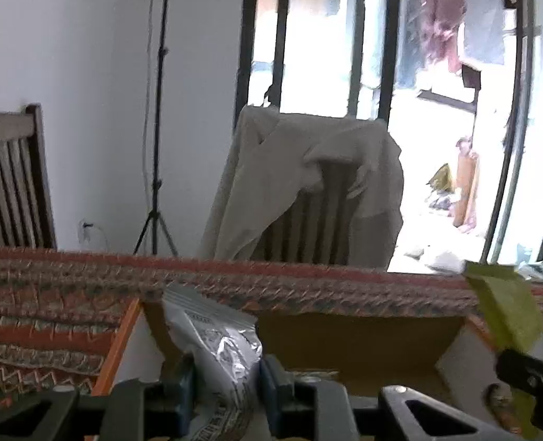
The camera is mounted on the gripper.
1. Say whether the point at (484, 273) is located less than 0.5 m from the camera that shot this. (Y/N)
Y
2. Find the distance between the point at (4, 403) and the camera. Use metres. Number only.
0.246
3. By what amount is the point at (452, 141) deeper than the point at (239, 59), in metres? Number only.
1.875
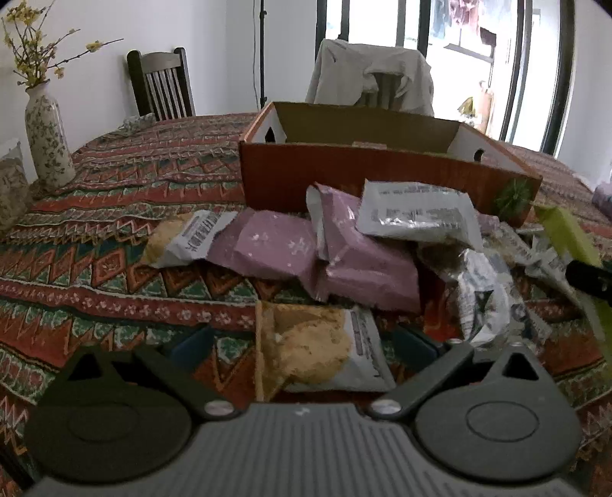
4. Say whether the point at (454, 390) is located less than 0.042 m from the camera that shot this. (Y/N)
N
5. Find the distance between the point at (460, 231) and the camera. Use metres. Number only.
0.159
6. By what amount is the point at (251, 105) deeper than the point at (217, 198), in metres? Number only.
1.415
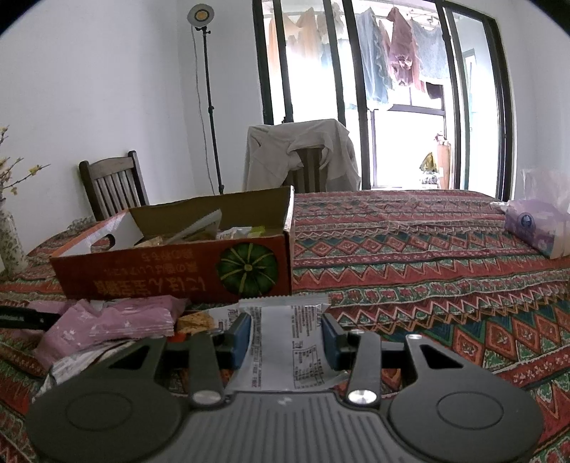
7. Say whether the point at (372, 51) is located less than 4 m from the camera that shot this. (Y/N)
Y
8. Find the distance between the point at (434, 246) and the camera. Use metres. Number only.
0.333
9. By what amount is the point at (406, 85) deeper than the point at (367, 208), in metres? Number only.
2.006
